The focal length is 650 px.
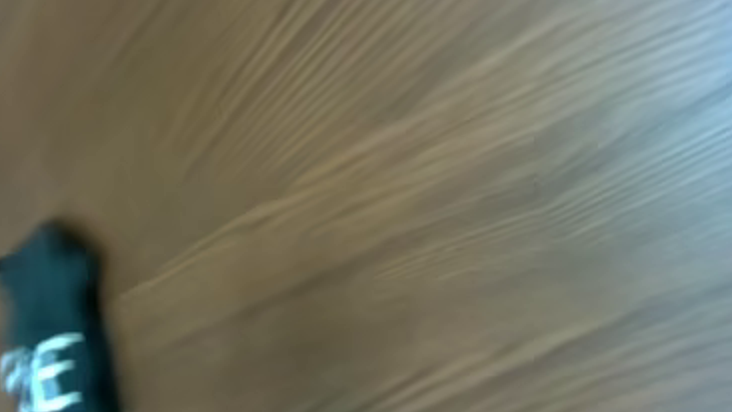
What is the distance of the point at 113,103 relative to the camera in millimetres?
651

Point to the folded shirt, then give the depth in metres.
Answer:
(55, 355), 0.732 metres

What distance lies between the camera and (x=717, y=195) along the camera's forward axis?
32.4cm

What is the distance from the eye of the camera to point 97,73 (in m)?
0.66

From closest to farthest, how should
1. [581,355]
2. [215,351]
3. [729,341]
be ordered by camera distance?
[729,341] → [581,355] → [215,351]

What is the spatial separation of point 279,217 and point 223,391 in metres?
0.20

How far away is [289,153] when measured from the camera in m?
0.50

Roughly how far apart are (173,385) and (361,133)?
0.37 meters

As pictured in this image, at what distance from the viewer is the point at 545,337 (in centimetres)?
39.3

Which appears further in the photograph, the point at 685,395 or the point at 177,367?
the point at 177,367

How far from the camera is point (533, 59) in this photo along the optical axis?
372 millimetres

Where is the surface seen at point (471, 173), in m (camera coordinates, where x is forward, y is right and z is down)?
(0.408, 0.065, -0.020)

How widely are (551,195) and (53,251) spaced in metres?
0.56

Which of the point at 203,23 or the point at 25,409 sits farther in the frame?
the point at 25,409

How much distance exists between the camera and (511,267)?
15.73 inches

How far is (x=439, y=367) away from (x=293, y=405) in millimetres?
163

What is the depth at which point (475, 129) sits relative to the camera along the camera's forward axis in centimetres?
40.1

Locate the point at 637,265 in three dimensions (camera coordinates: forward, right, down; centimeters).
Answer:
(35.3, 14.5, 3.2)
